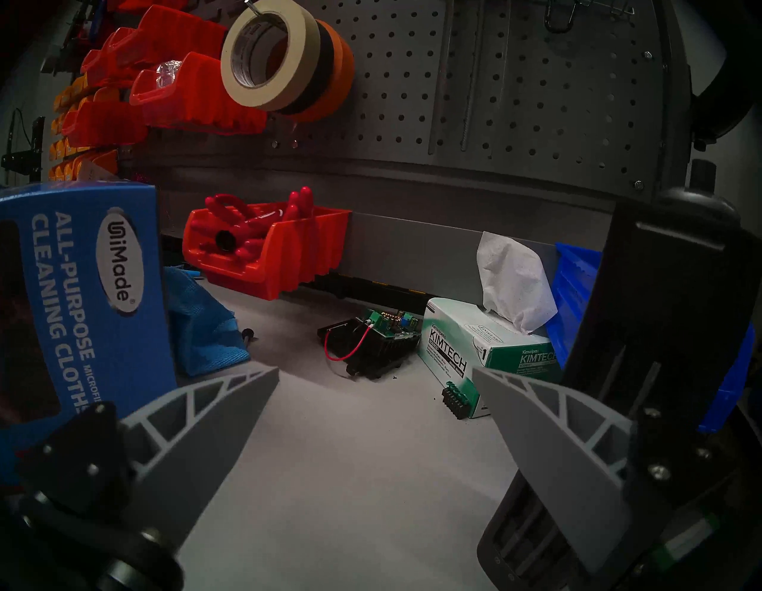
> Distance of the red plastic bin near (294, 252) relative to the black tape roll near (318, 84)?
179 mm
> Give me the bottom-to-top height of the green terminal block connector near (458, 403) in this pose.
20 mm
